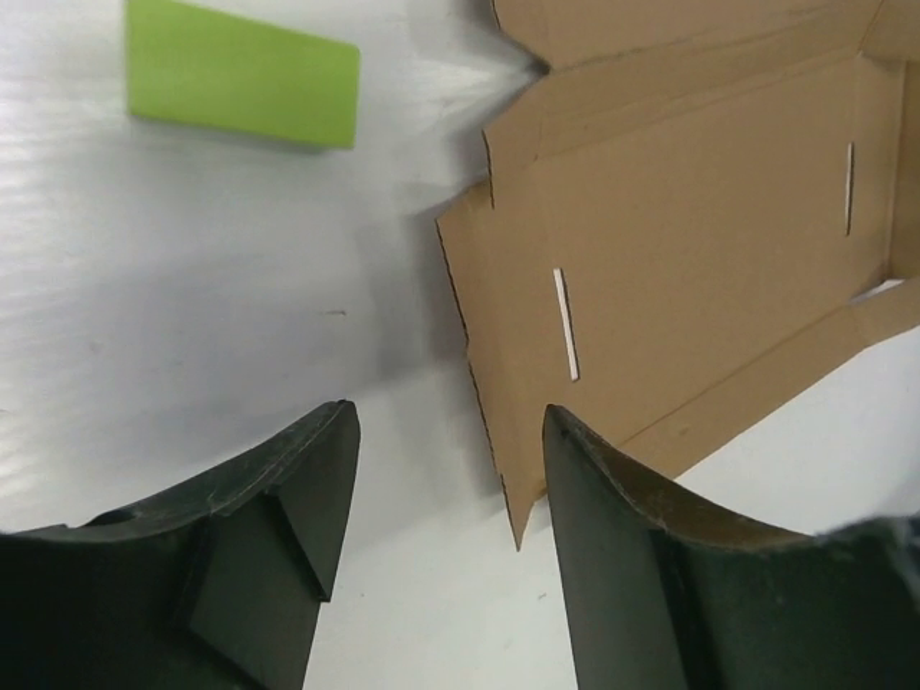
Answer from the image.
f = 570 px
Should a person facing the camera turn left to look at the small green block at (206,68)? No
If the camera turned toward the cardboard at (707,164) and badly overshot, from which edge of the view would the cardboard at (707,164) leave, right or left? Left
If the small green block at (206,68) slid sideways at a constant speed, which way, left or right, would get it out of the photo sooner? Left
